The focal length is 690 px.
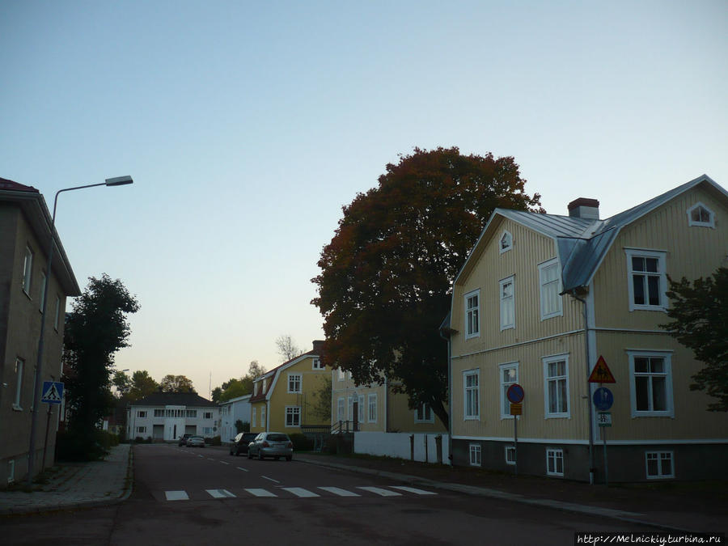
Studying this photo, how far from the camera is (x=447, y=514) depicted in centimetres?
1347

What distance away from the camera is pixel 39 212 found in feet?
57.4

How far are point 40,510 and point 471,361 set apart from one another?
17.5 m

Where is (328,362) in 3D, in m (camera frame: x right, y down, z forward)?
(-1.66, 4.14, 31.73)

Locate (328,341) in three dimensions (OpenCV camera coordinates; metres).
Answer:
(-1.60, 3.13, 31.28)

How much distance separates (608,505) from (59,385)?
14.1 metres

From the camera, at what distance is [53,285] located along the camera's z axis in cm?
2503

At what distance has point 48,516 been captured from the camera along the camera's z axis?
513 inches

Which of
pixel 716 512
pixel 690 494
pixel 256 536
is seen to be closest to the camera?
pixel 256 536

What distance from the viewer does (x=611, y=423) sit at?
18594mm

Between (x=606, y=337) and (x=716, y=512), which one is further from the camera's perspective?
(x=606, y=337)

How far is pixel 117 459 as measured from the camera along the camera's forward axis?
3778 cm

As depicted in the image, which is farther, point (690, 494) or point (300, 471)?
point (300, 471)

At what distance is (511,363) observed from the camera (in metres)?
24.2

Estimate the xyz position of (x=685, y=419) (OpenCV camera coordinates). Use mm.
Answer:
(9467, 4311, 20250)

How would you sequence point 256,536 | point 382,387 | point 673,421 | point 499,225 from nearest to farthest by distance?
point 256,536
point 673,421
point 499,225
point 382,387

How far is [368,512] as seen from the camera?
45.0 feet

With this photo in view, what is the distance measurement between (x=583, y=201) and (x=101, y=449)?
87.3 feet

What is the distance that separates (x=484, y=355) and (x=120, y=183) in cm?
1490

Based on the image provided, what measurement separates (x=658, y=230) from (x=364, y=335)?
13079mm

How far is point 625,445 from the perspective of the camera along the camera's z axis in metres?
19.5

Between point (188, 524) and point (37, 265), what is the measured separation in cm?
1201

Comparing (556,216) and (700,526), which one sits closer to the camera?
(700,526)
